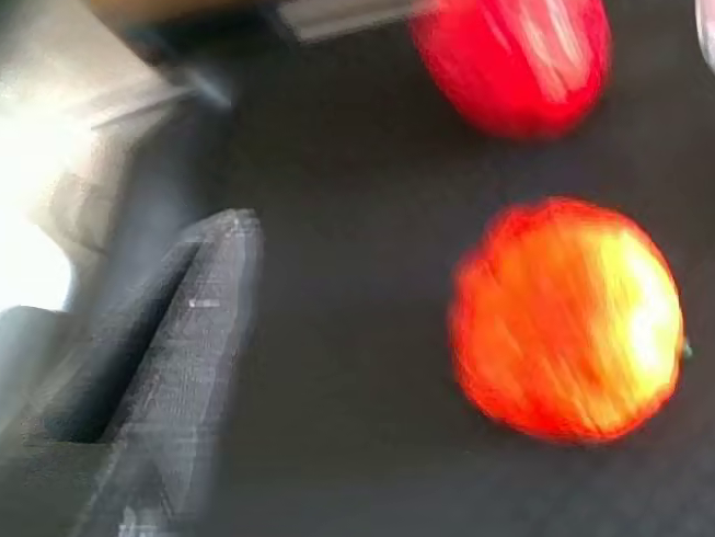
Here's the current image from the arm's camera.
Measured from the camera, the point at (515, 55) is 31.5 cm away.
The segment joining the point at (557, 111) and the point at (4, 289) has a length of 30.2 cm.
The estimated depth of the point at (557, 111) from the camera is 33.3 cm.
